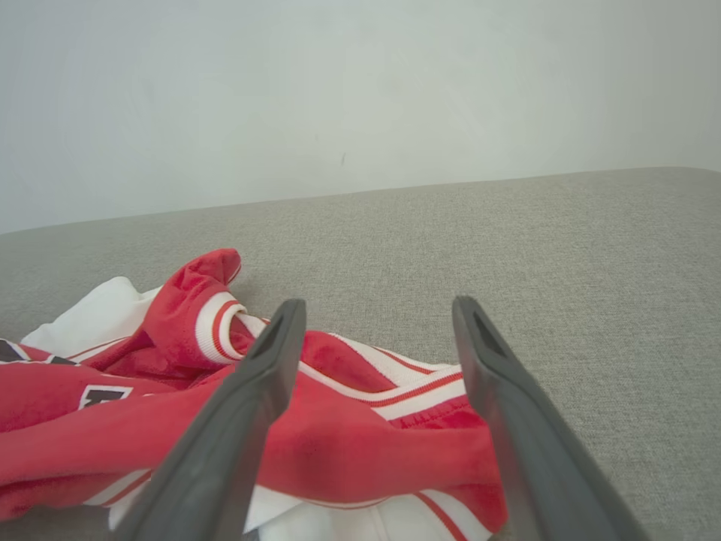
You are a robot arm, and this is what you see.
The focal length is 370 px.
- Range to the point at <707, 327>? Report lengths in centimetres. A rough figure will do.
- 18 centimetres
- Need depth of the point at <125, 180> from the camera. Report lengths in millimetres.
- 669 millimetres
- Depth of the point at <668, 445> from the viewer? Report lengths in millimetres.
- 137 millimetres
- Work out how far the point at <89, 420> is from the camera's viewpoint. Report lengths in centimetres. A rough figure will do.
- 14 centimetres
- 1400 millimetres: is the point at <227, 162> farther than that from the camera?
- nope
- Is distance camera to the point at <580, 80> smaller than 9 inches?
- nope
